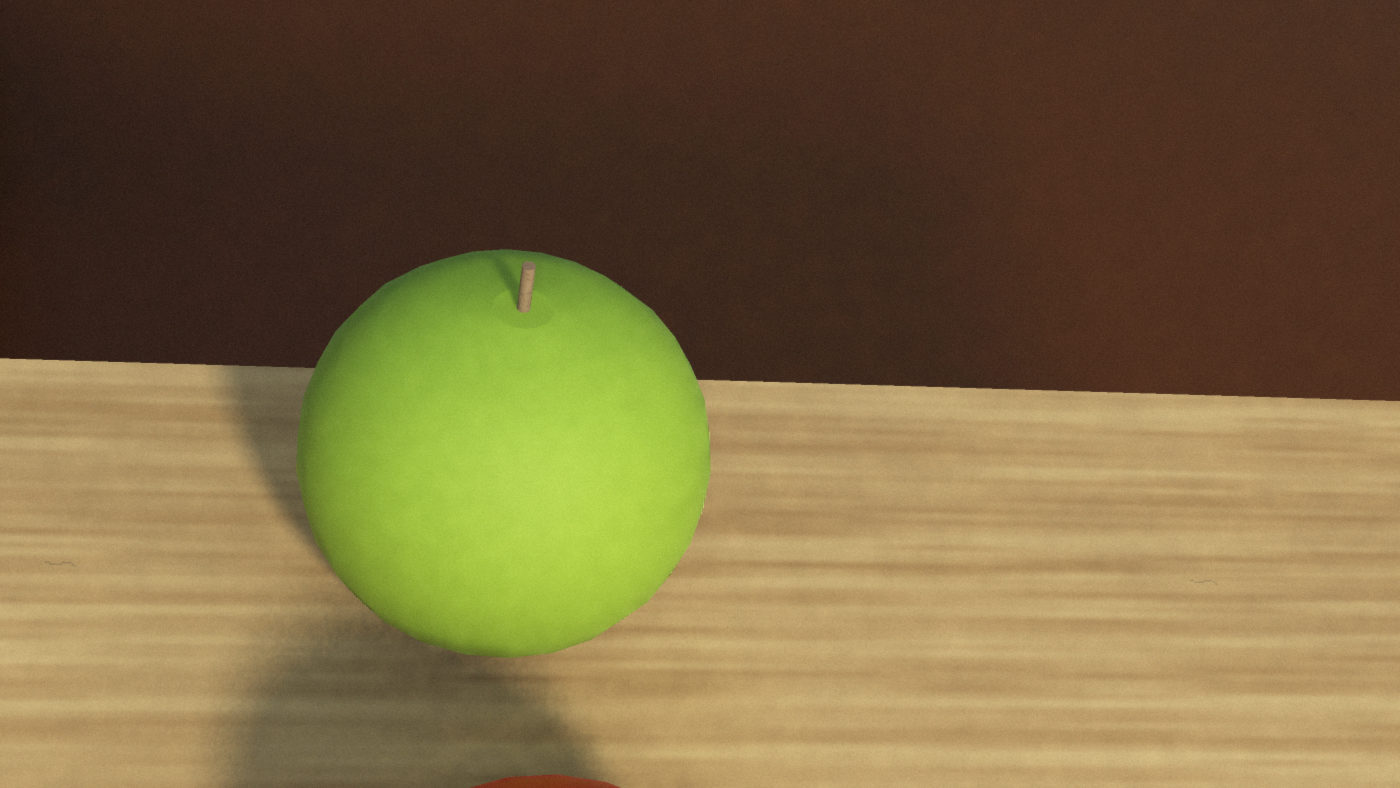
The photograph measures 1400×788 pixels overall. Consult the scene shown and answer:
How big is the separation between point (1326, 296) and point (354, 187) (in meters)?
0.744

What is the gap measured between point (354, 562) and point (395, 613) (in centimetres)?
1.3

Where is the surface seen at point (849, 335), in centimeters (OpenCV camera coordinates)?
(10.8, -4.2, 177.1)

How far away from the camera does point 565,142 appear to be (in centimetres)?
189.4

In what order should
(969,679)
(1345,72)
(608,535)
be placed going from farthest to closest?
(1345,72)
(969,679)
(608,535)

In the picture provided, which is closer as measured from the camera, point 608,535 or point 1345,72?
point 608,535

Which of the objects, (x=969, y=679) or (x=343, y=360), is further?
(x=969, y=679)

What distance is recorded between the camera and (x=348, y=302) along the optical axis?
1.718 meters

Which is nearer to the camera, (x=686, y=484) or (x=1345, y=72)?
(x=686, y=484)

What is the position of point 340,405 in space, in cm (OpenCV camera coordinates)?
(-6.6, 0.2, 45.1)

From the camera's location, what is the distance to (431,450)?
0.440m

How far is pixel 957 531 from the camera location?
0.534 m

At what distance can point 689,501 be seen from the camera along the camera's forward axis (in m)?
0.464

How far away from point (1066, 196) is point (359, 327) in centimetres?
152.6

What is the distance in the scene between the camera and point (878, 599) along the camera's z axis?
51.5 cm

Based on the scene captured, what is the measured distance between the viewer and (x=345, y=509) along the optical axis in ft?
1.478

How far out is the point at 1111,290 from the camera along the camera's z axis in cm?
185.6

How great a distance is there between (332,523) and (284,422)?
0.078 meters

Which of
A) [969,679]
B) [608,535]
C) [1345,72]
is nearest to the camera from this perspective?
[608,535]

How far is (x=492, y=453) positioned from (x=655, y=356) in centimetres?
4.0

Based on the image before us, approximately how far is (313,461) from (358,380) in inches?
0.74

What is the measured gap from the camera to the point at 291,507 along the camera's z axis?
510mm

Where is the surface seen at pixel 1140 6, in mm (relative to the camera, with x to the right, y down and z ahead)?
(388, -341, 2167)
